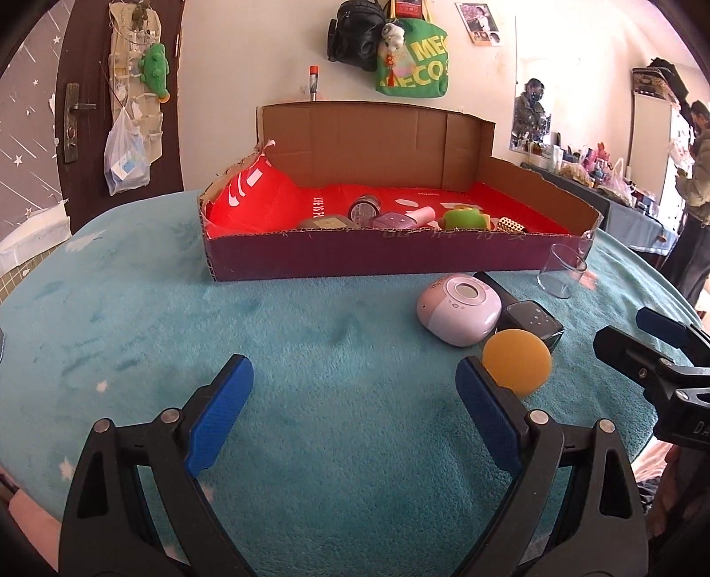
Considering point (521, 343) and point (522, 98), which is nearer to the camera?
point (521, 343)

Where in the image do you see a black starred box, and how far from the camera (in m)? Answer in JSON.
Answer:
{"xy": [535, 322], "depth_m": 0.131}

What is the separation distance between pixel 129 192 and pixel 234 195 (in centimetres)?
94.4

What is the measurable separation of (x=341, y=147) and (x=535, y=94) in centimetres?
151.9

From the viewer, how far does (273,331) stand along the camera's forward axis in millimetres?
147

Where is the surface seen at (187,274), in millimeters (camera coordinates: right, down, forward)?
(-136, -8, 195)

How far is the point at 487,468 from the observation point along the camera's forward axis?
8.1 cm

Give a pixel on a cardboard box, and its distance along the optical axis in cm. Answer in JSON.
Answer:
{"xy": [355, 262], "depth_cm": 18.9}

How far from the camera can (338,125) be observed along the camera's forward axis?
356 mm

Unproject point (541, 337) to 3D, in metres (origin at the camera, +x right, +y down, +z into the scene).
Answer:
(0.103, 0.029, 0.121)

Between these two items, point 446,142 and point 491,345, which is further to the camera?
point 446,142

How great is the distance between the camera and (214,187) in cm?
17.9

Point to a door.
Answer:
(90, 137)

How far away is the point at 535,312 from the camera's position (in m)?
0.14

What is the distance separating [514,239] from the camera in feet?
0.61

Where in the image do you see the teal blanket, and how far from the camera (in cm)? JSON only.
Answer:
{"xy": [266, 355], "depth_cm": 13.3}

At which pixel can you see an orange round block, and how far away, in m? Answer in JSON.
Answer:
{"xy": [517, 362], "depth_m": 0.108}

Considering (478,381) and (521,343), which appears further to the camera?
(521,343)

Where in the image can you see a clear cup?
(562, 271)

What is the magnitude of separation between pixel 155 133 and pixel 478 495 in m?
1.35

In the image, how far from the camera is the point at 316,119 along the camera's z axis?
34.6 centimetres

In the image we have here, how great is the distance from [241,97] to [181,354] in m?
1.34

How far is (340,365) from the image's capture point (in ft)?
0.43
